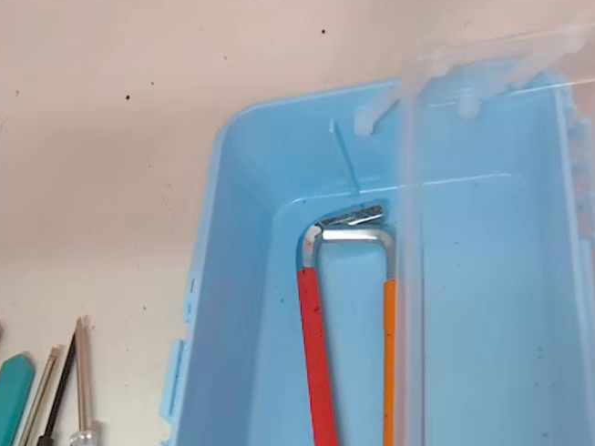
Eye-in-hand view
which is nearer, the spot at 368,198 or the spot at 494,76 spot at 494,76
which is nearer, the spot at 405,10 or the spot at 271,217 spot at 271,217
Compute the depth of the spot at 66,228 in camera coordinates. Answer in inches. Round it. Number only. 16
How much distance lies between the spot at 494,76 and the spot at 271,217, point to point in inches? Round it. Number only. 5
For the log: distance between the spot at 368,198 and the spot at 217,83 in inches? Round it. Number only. 6
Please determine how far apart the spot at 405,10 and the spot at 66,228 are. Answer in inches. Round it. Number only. 10
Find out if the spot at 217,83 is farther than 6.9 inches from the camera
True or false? True
